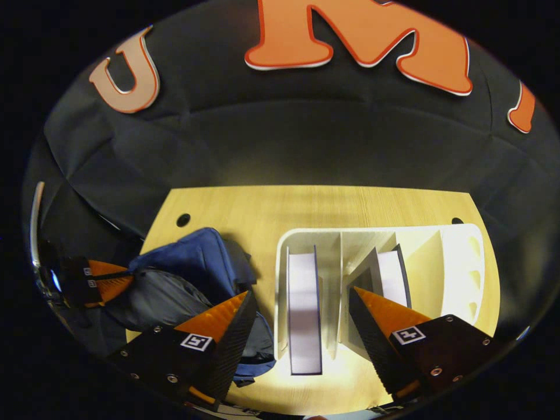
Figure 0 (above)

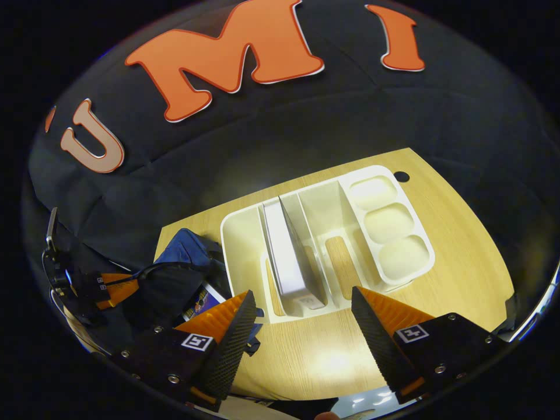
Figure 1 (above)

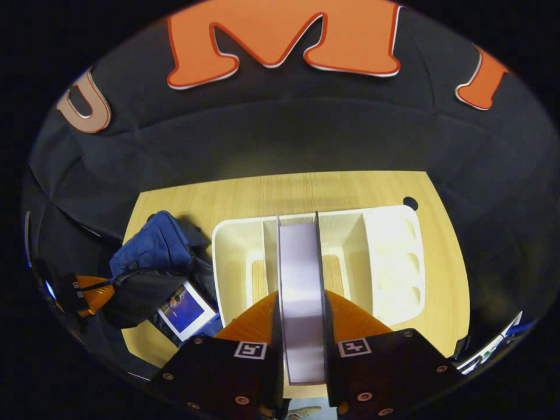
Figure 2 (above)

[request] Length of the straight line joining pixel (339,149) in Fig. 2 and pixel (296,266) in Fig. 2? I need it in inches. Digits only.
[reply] 16
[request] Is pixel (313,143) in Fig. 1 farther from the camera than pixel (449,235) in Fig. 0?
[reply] yes
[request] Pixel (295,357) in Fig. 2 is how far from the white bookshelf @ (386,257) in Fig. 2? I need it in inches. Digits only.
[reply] 9
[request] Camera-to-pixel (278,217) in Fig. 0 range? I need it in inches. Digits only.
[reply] 20
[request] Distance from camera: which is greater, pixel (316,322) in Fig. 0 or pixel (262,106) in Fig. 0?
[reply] pixel (262,106) in Fig. 0
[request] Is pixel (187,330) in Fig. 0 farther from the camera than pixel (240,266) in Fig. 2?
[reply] no
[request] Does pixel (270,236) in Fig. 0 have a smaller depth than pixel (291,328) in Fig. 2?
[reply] no
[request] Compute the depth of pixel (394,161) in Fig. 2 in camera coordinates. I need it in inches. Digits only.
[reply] 19
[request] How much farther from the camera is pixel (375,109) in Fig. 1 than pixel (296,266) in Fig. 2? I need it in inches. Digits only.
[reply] 11
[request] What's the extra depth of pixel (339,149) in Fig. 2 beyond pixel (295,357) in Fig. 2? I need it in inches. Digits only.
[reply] 14
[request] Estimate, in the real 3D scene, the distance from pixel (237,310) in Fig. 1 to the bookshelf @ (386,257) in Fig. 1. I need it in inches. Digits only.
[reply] 9
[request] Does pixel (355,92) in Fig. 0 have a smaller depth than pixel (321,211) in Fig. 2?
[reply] yes
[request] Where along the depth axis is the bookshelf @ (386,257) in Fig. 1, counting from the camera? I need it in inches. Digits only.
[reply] 10
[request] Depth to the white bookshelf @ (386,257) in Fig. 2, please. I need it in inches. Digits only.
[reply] 10
